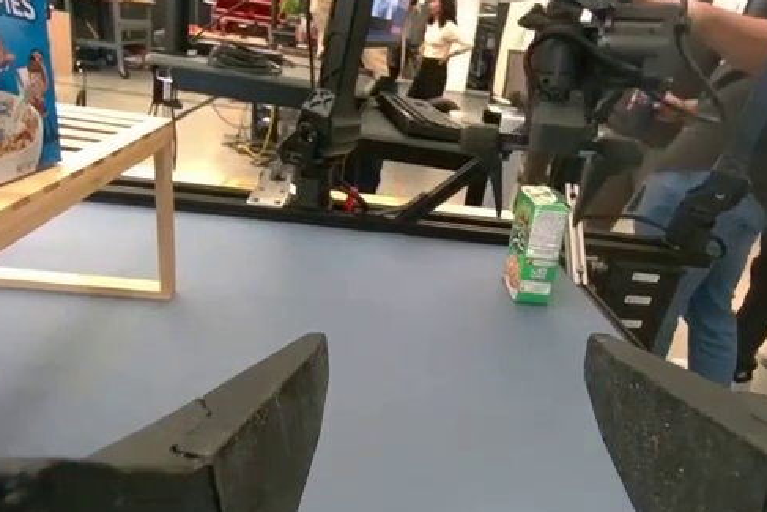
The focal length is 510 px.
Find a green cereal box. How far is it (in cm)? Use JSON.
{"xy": [539, 208], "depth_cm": 54.3}
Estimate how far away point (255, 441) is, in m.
0.070
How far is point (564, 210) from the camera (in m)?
0.545
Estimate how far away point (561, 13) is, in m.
0.494
